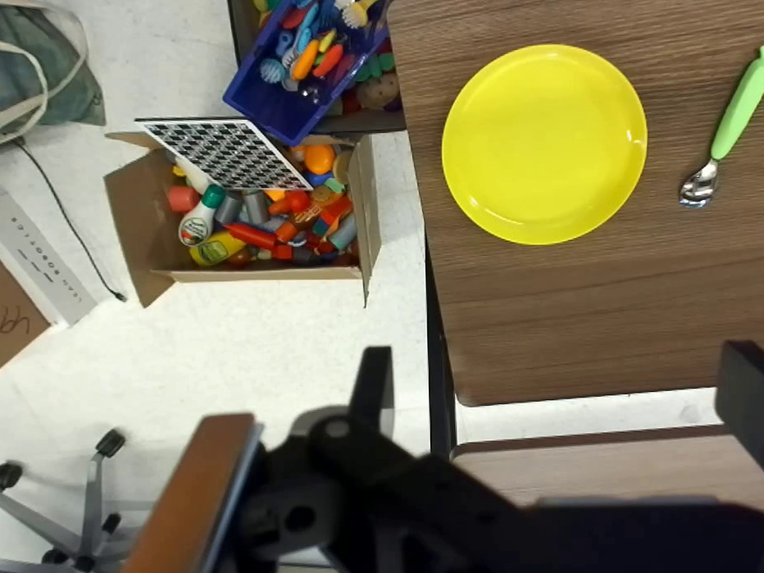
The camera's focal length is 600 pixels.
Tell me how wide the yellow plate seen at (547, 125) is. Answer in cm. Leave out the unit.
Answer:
18.7
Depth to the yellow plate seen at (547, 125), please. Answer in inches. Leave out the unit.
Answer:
22.0
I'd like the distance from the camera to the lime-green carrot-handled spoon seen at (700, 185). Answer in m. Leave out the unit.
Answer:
0.568
